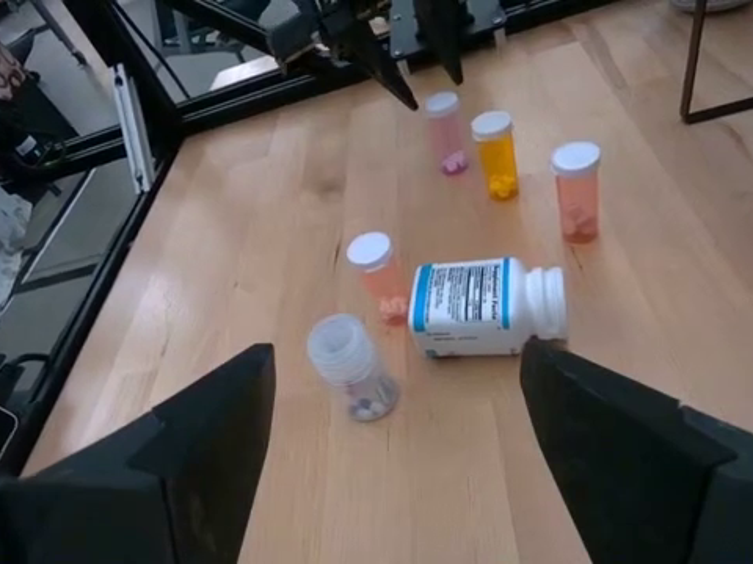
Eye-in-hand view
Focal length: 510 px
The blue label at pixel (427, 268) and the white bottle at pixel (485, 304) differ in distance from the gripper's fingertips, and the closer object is the white bottle.
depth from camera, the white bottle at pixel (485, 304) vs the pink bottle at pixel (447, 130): closer
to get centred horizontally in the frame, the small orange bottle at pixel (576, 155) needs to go left.
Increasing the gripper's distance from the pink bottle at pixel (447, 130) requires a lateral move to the left.
